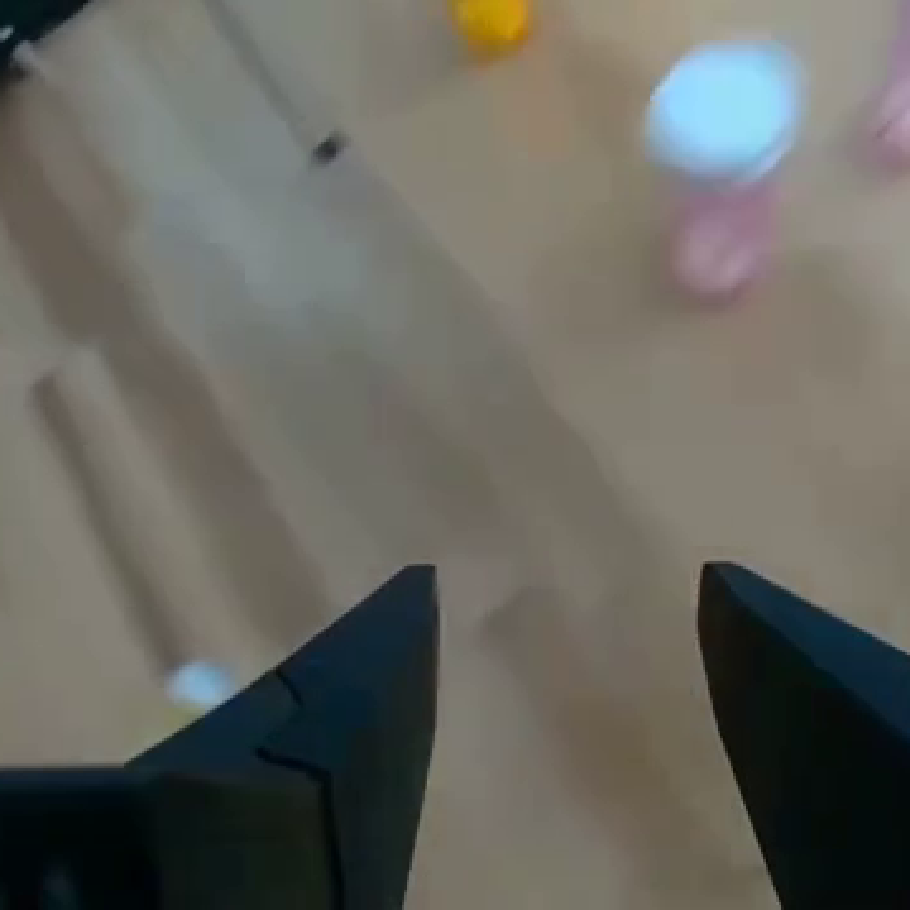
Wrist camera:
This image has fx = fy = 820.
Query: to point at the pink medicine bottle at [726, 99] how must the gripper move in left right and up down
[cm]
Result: 3.2 centimeters right and 6.5 centimeters up.
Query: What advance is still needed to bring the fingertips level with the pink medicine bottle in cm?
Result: About 7.7 centimeters, forward only.
